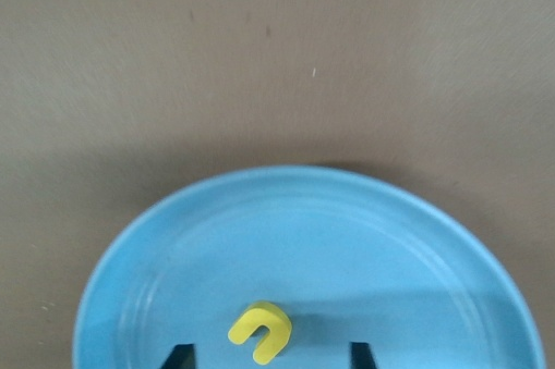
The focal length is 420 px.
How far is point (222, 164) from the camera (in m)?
0.182
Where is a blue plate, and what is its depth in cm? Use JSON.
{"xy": [363, 262], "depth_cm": 17.8}
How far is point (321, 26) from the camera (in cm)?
16.3
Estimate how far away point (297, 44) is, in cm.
16.6
